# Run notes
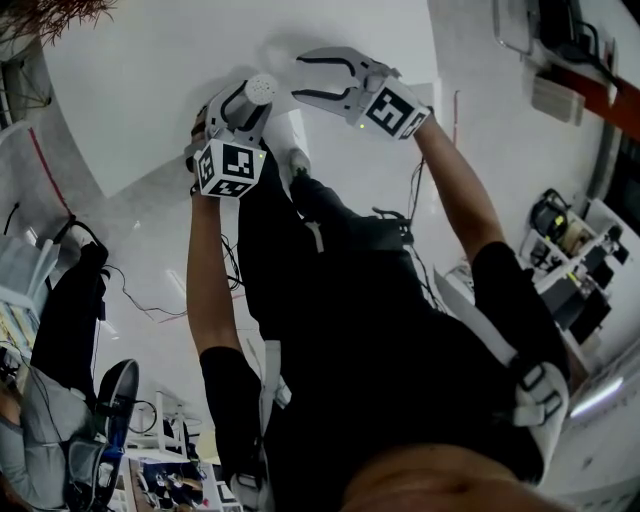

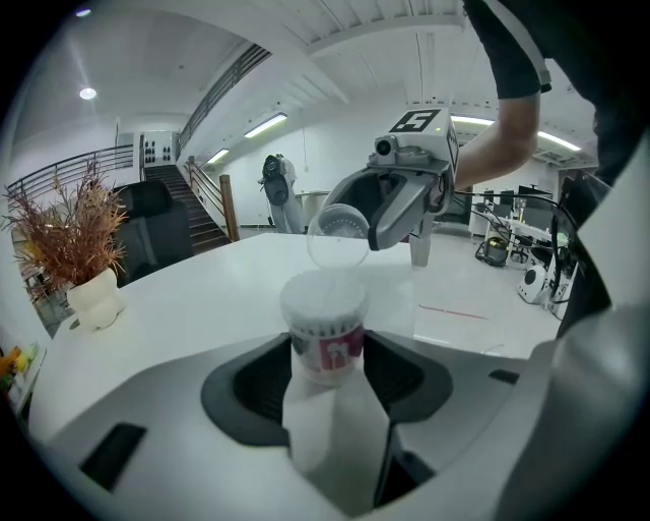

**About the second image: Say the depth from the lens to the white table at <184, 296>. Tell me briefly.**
About 22cm from the camera.

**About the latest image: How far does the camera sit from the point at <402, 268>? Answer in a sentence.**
The camera is 29cm from the point at <402, 268>.

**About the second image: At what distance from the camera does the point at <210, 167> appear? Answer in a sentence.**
The camera is 412cm from the point at <210, 167>.

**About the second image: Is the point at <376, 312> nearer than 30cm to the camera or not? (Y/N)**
Y

